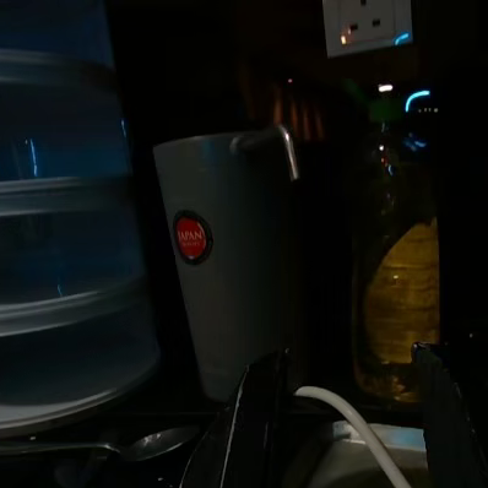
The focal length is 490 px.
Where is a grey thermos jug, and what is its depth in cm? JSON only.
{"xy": [223, 183], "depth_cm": 39.6}
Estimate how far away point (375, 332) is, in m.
0.452
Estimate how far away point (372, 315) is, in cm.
45.1
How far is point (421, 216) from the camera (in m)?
0.404
